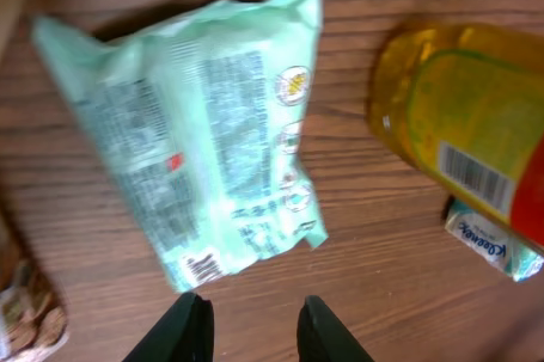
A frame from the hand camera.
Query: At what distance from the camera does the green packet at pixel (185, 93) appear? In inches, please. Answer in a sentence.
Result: The distance from the camera to the green packet at pixel (185, 93) is 4.6 in.
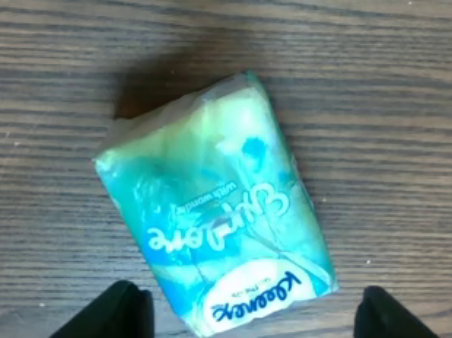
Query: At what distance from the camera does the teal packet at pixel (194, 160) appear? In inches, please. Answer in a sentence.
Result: The distance from the camera to the teal packet at pixel (194, 160) is 4.9 in.
